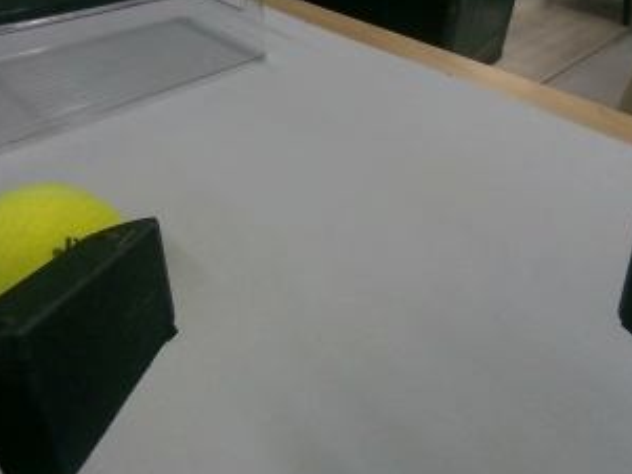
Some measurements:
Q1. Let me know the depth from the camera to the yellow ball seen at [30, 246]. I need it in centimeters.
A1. approximately 19.3 centimeters

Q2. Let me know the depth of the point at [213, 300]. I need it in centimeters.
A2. approximately 24.4 centimeters

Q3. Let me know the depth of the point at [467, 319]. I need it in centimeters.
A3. approximately 22.7 centimeters

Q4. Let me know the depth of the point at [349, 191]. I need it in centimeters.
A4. approximately 30.9 centimeters

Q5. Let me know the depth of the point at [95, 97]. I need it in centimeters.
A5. approximately 40.7 centimeters

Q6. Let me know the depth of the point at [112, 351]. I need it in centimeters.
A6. approximately 7.4 centimeters

